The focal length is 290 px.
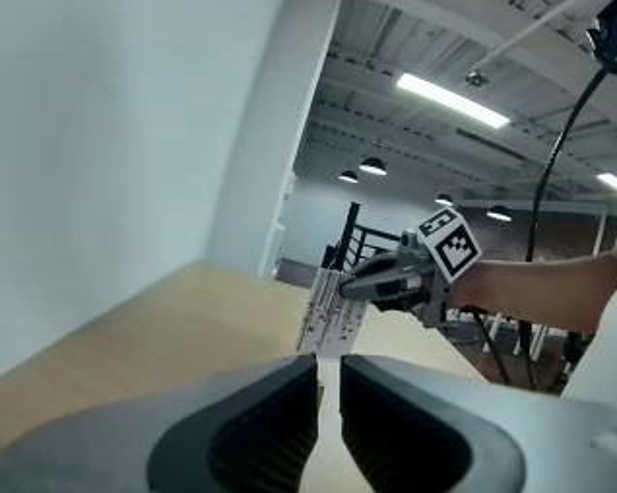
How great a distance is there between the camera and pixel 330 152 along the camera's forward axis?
12.225ft

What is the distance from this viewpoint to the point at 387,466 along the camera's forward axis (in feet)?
0.285

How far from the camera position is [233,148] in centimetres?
124.0

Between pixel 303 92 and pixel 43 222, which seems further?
pixel 303 92

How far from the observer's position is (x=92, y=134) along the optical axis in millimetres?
377

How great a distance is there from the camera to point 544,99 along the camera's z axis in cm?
224.1

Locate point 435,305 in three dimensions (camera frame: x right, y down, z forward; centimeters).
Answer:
(17.8, 8.6, 39.6)

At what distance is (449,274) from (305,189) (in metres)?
3.528

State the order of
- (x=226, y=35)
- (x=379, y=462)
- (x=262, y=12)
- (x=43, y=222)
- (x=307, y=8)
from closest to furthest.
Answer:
(x=379, y=462) → (x=43, y=222) → (x=226, y=35) → (x=262, y=12) → (x=307, y=8)

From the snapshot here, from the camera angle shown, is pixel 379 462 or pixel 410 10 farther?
pixel 410 10

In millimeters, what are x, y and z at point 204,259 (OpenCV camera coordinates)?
(-457, 62, 1267)

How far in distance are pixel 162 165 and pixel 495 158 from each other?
4105 mm

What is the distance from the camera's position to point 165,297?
0.728m

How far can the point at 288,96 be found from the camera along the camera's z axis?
1262 millimetres

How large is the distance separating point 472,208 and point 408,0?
3.120 m

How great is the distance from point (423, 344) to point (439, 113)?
3.106 meters

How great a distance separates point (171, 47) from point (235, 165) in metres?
0.798

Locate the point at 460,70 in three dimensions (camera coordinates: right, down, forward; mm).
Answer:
(1519, -1705, 2374)

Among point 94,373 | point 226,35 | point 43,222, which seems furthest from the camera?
point 226,35

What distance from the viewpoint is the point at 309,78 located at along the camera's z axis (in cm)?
126.1

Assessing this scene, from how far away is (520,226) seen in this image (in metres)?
3.811

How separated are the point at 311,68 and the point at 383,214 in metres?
2.817

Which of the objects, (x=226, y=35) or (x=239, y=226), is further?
(x=239, y=226)
